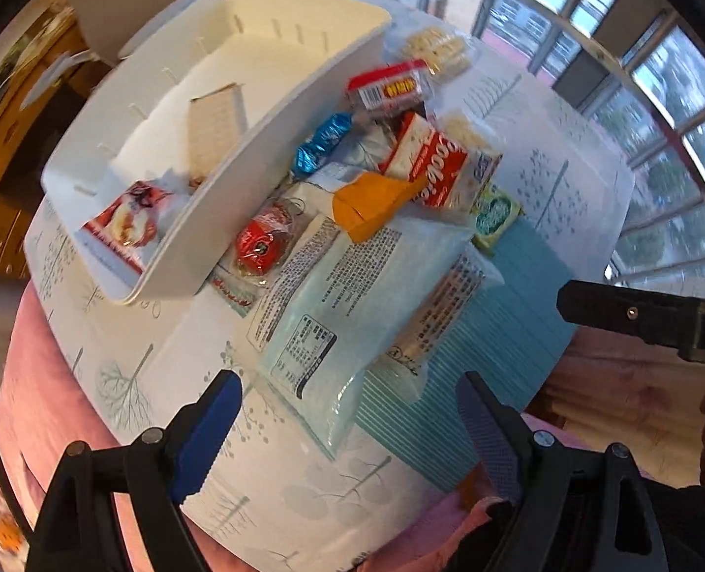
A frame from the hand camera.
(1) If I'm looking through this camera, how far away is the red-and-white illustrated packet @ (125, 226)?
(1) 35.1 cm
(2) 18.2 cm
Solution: 2
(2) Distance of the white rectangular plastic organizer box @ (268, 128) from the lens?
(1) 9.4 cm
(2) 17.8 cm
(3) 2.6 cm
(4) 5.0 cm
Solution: 2
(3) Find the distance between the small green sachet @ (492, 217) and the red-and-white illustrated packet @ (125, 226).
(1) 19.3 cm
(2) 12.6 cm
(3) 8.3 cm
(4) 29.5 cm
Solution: 4
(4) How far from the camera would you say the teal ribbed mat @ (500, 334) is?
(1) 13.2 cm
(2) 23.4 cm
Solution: 2
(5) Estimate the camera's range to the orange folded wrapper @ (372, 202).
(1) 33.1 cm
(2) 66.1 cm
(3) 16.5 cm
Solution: 3
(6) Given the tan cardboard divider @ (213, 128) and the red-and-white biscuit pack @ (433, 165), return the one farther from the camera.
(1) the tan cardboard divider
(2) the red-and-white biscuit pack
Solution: 1
